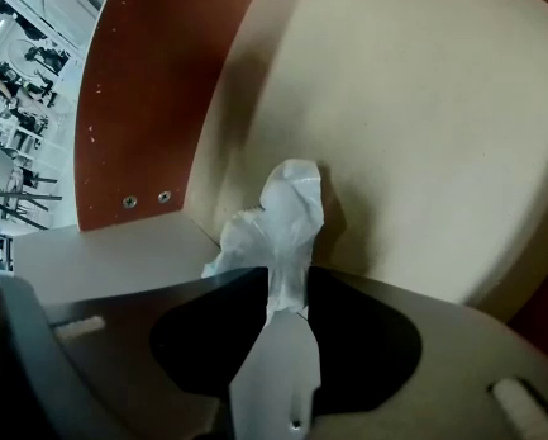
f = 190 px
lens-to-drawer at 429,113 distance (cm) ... 7.5
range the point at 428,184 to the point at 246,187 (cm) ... 13.1
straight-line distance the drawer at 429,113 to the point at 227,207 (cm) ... 17.0
